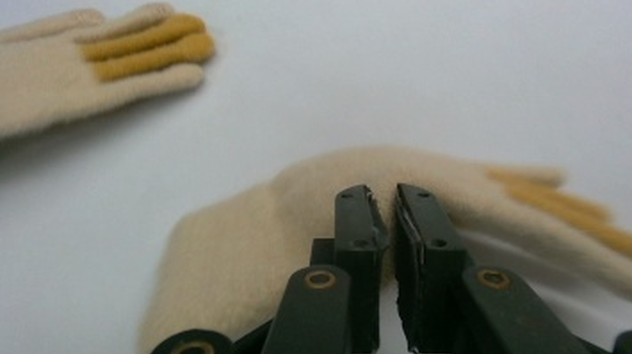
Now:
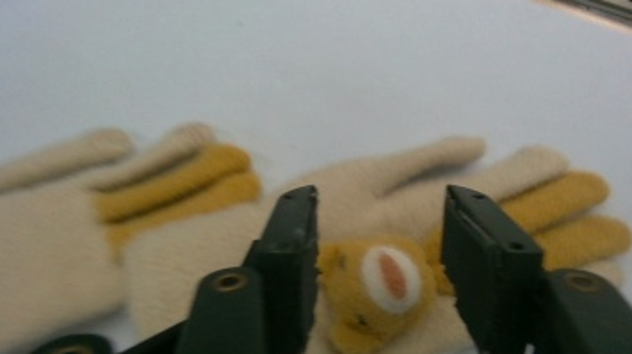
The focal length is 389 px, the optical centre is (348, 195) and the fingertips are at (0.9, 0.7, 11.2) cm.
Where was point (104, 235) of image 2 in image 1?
[89, 67]
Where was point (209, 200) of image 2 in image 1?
[173, 48]
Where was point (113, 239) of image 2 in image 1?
[95, 70]
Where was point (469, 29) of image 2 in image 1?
out of view
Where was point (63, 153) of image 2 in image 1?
[51, 22]
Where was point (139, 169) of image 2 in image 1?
[115, 29]
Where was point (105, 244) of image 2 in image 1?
[90, 72]
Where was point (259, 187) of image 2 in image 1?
[212, 43]
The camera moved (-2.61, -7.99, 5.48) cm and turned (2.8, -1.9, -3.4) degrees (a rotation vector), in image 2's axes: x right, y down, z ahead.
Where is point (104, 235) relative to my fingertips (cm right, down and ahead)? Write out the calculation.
Same point in image 1: (89, 67)
Lens distortion: small
Without the rotation = (89, 67) rotated by (-2.8, 1.9, 3.4) degrees = (118, 76)
Parallax in y = 76 − 235 = -159 px
Pixels from centre = 76 − 195 = -119 px
Depth = (focal length × move down − pixels from centre × move ahead) / parallax = (389 × (-7.99) − (-119) × 5.48) / (-159) = (-3108.11 − (-652.12)) / (-159) = -2455.99 / (-159) = 15.4 cm
Right of the camera = (x − centre x) × depth / focal length = (104 − 348) × 15.4 / 389 = -9.7 cm
Down from the camera = (y − centre y) × depth / focal length = (235 − 195) × 15.4 / 389 = 1.6 cm
From the fingertips = (right, down, depth) − fingertips = (-9.7, 1.6, 15.4) − (0.9, 0.7, 11.2) = (-10.6, 0.9, 4.2) cm
Between the fingers? no
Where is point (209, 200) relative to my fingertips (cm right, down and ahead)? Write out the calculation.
Same point in image 1: (173, 48)
Lens distortion: small
Without the rotation = (173, 48) rotated by (-2.8, 1.9, 3.4) degrees = (199, 62)
Parallax in y = 62 − 200 = -138 px
Pixels from centre = 62 − 195 = -133 px
Depth = (focal length × move down − pixels from centre × move ahead) / parallax = (389 × (-7.99) − (-133) × 5.48) / (-138) = (-3108.11 − (-728.84)) / (-138) = -2379.27 / (-138) = 17.2 cm
Right of the camera = (x − centre x) × depth / focal length = (209 − 348) × 17.2 / 389 = -6.1 cm
Down from the camera = (y − centre y) × depth / focal length = (200 − 195) × 17.2 / 389 = 0.2 cm
From the fingertips = (right, down, depth) − fingertips = (-6.1, 0.2, 17.2) − (0.9, 0.7, 11.2) = (-7.0, -0.5, 6.0) cm
Between the fingers? no
